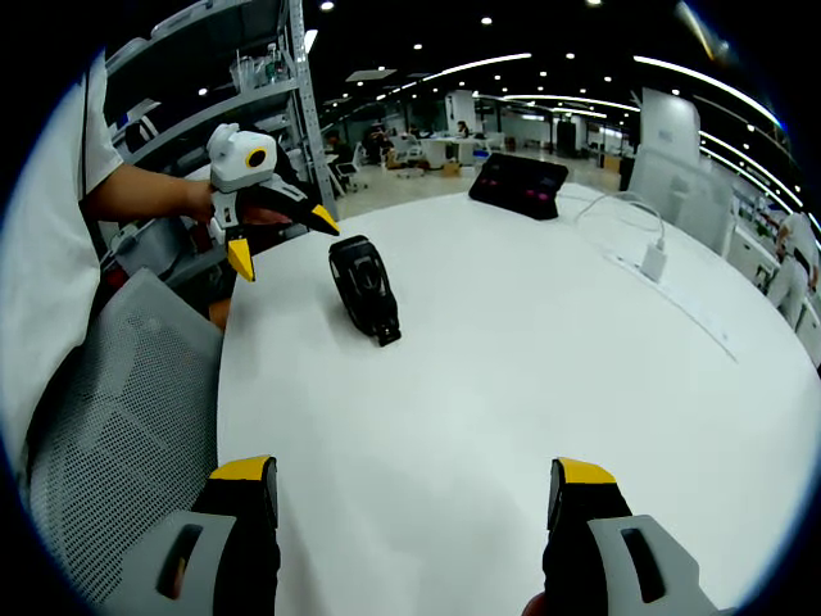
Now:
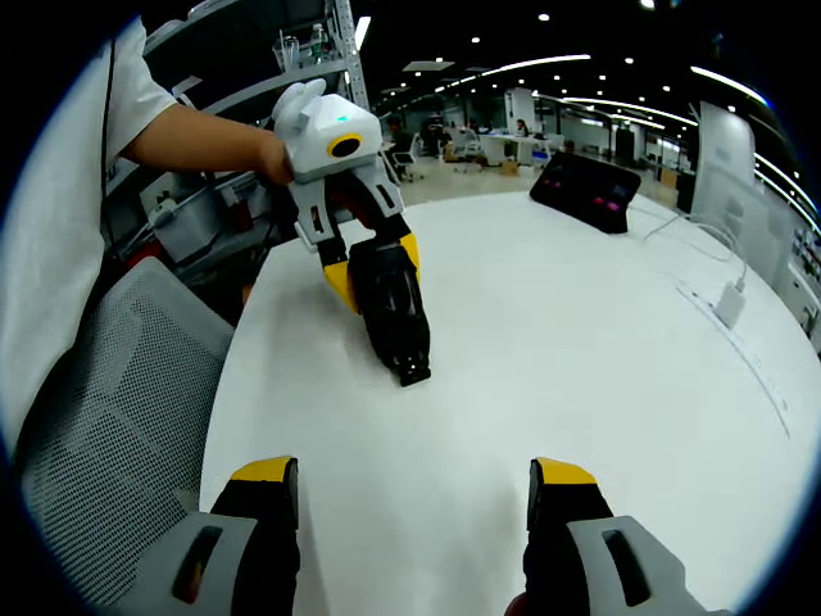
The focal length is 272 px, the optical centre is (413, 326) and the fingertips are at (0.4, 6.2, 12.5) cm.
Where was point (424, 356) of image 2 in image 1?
[395, 321]
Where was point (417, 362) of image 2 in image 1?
[390, 327]
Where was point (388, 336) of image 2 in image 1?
[366, 309]
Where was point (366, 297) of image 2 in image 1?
[347, 281]
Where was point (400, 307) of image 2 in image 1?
[375, 285]
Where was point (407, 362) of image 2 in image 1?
[381, 328]
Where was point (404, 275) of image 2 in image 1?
[375, 262]
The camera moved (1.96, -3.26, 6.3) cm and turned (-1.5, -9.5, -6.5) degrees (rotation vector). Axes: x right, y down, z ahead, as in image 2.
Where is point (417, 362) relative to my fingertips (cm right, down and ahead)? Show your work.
Match in image 1: (390, 327)
Lens distortion: small
Corrected for the turn = (390, 327) rotated by (1.5, 9.5, 6.5) degrees = (436, 320)
Parallax in y = 320 - 362 = -42 px
Pixels from centre = 320 - 326 = -6 px
Depth = (focal length * move down - pixels from centre * move ahead) / parallax = (272 * (-3.26) - (-6) * 6.3) / (-42) = (-886.72 - (-37.8)) / (-42) = -848.92 / (-42) = 20.2 cm
Right of the camera = (x - centre x) * depth / focal length = (417 - 413) * 20.2 / 272 = 0.3 cm
Down from the camera = (y - centre y) * depth / focal length = (362 - 326) * 20.2 / 272 = 2.7 cm
From the fingertips = (right, down, depth) - fingertips = (0.3, 2.7, 20.2) - (0.4, 6.2, 12.5) = (-0.1, -3.5, 7.7) cm
Is that point where the fingertips would close? no
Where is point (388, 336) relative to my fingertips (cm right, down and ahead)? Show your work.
Match in image 1: (366, 309)
Lens distortion: small
Corrected for the turn = (366, 309) rotated by (1.5, 9.5, 6.5) degrees = (414, 300)
Parallax in y = 300 - 336 = -36 px
Pixels from centre = 300 - 326 = -26 px
Depth = (focal length * move down - pixels from centre * move ahead) / parallax = (272 * (-3.26) - (-26) * 6.3) / (-36) = (-886.72 - (-163.8)) / (-36) = -722.92 / (-36) = 20.1 cm
Right of the camera = (x - centre x) * depth / focal length = (388 - 413) * 20.1 / 272 = -1.8 cm
Down from the camera = (y - centre y) * depth / focal length = (336 - 326) * 20.1 / 272 = 0.7 cm
From the fingertips = (right, down, depth) - fingertips = (-1.8, 0.7, 20.1) - (0.4, 6.2, 12.5) = (-2.2, -5.5, 7.6) cm
Is that point where the fingertips would close? no
